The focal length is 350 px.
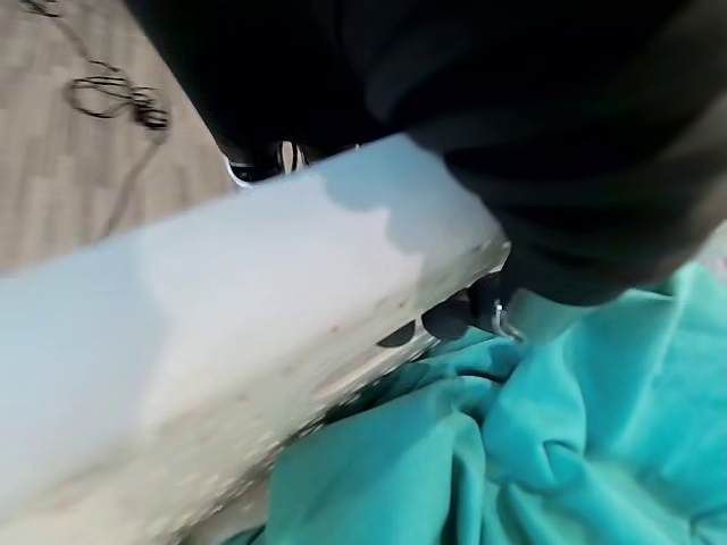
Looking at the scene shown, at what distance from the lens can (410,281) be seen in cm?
6.4

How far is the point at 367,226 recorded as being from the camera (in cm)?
6.1

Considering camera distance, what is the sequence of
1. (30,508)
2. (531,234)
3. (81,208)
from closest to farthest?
(30,508) < (531,234) < (81,208)

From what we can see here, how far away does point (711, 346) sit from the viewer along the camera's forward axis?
0.547ft

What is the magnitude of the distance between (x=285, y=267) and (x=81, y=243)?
0.782m

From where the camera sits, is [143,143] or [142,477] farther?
[143,143]

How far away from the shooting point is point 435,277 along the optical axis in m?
0.072

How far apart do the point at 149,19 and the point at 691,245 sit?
11.2cm

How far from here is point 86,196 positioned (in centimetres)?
69.2

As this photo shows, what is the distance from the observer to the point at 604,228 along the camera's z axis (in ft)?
0.205

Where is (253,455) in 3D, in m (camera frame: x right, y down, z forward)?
(-0.042, 0.057, 0.125)

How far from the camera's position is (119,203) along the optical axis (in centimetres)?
72.2

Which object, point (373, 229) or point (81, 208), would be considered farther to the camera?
point (81, 208)

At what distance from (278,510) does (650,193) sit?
6.36 inches

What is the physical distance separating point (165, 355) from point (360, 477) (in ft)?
0.376

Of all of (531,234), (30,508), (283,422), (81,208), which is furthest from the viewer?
(81,208)

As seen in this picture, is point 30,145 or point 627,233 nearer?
point 627,233

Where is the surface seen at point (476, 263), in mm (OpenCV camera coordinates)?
(24, -7, 82)

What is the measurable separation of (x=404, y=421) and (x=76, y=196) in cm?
82.8

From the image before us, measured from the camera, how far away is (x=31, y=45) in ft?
2.615

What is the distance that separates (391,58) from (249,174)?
6.0 cm

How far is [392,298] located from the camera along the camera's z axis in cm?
6.5

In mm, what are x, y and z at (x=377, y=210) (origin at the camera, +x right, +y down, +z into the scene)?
(1, -14, 62)
